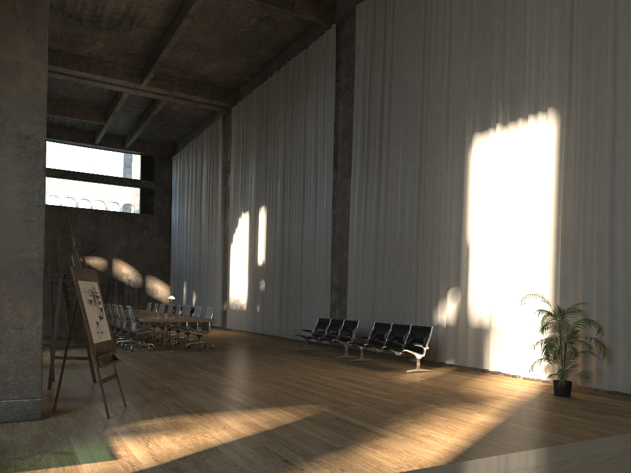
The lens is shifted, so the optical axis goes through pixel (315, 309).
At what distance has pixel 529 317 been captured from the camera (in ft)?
29.4

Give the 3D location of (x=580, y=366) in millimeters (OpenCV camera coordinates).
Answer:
(3989, 861, 8162)

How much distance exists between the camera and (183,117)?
24391 mm

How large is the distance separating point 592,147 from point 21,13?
7.52 metres

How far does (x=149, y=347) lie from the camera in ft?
40.2

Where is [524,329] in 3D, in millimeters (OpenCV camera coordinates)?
(3477, 336, 9028)

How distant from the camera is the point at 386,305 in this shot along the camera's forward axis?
12.4 meters

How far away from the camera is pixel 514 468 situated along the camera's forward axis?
307 centimetres

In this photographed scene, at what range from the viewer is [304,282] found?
51.8ft

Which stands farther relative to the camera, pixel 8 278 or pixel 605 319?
pixel 605 319

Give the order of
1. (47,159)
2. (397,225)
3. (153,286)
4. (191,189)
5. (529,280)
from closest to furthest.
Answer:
1. (529,280)
2. (397,225)
3. (191,189)
4. (153,286)
5. (47,159)

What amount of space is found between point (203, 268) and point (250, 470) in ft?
67.6

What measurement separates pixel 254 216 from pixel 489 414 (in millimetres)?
14097

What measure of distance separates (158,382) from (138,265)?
22241 mm

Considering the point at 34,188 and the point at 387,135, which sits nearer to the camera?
the point at 34,188

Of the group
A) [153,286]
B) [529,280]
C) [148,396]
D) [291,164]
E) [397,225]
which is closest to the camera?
[148,396]

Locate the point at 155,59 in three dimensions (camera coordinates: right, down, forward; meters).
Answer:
(-5.18, -8.11, 17.55)

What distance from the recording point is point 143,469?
392 centimetres

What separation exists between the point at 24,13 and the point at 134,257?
79.8 ft

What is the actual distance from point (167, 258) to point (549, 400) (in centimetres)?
2513

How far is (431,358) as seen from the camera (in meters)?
11.0

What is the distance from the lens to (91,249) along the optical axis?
27503 mm

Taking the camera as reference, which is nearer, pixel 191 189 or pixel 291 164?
pixel 291 164
